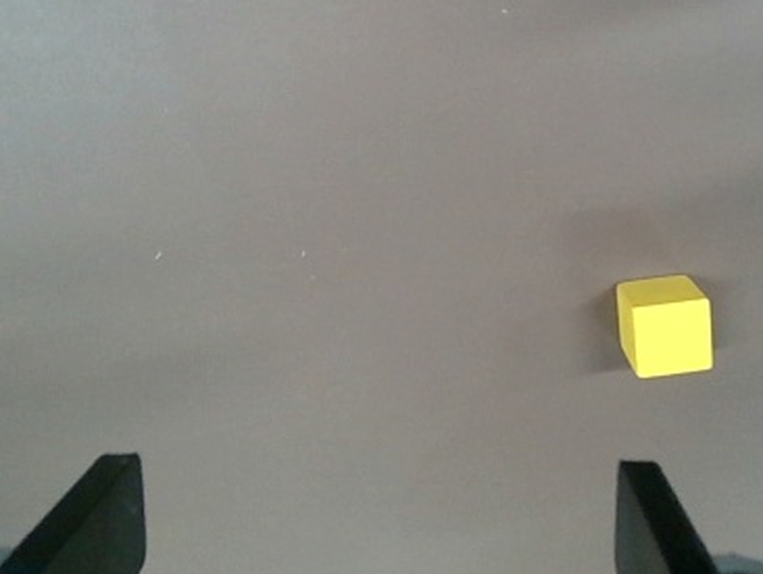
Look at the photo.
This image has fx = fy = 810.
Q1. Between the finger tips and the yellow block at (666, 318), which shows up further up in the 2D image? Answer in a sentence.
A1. The yellow block at (666, 318) is further up in the 2D image.

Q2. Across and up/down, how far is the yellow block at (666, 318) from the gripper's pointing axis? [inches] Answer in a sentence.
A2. Aligning the claw with the yellow block at (666, 318) in the gripper frame takes 6.1 inches to the right and 2.5 inches down.

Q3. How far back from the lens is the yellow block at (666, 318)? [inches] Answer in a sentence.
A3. The camera depth at the yellow block at (666, 318) is 20.0 inches.

